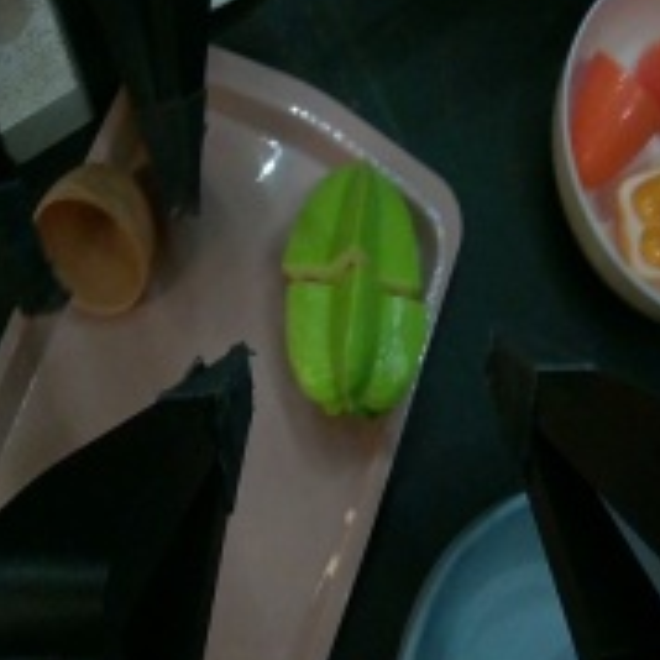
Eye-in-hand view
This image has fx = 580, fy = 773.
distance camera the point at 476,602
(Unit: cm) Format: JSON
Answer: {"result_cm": 21.4}
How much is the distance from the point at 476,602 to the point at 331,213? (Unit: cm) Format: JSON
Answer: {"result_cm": 12.3}
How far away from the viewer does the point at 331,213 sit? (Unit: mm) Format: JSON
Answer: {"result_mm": 233}
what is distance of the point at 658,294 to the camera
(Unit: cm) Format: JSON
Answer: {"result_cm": 21.0}
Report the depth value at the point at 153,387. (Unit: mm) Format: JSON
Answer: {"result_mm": 246}
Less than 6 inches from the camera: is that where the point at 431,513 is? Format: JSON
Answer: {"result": false}
